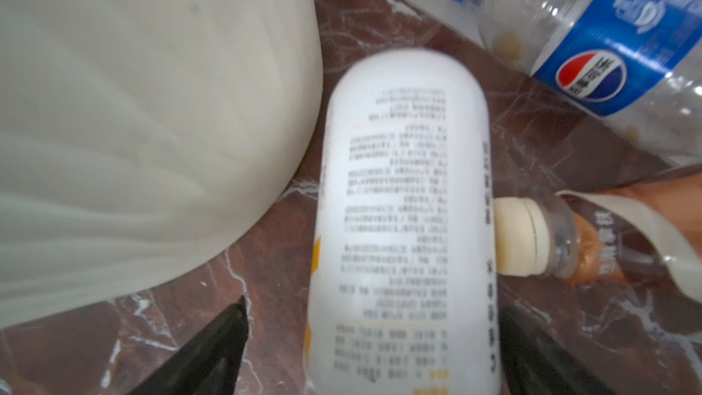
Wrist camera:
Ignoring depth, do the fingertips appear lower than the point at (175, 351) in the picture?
No.
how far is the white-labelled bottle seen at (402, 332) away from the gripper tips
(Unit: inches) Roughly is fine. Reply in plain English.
Straight-line range from the fingertips to the white-labelled bottle seen at (402, 332): 1in.
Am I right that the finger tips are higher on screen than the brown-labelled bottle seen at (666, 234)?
No.
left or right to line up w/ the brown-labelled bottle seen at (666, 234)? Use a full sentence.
Horizontally, the brown-labelled bottle seen at (666, 234) is offset from the gripper to the right.
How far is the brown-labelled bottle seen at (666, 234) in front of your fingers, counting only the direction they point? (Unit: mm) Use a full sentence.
Projected onto the approach axis, the distance from the fingertips to the brown-labelled bottle seen at (666, 234) comes to 14mm.
